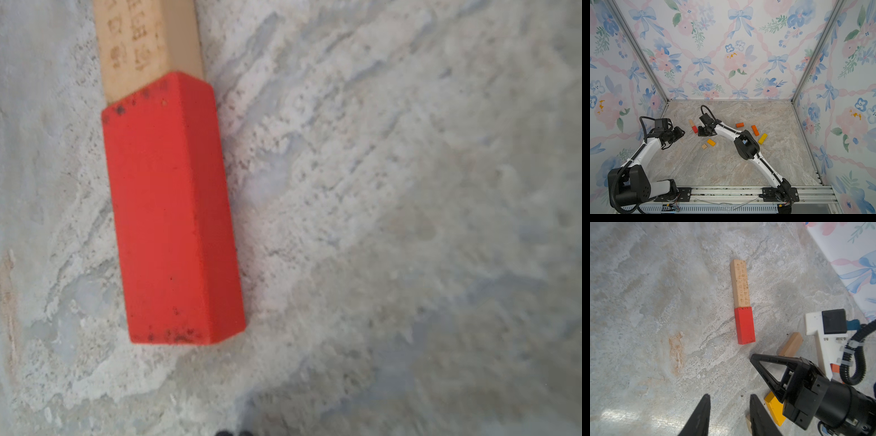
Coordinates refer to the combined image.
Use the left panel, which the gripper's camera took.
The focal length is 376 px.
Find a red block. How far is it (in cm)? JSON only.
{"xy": [175, 210], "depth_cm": 9.0}
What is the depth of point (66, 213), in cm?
14.1
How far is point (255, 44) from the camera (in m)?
0.092
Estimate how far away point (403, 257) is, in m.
0.076
